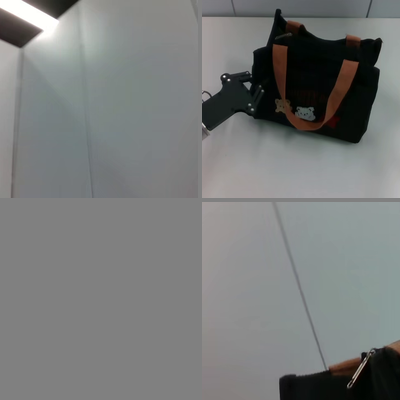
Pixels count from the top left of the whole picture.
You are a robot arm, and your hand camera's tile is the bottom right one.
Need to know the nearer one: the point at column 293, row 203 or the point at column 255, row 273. The point at column 255, row 273.
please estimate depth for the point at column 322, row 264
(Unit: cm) Roughly 65.1 cm.
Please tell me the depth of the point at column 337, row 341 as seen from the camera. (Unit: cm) Roughly 62.9 cm.
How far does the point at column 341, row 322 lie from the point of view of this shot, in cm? Roughly 64.5 cm.
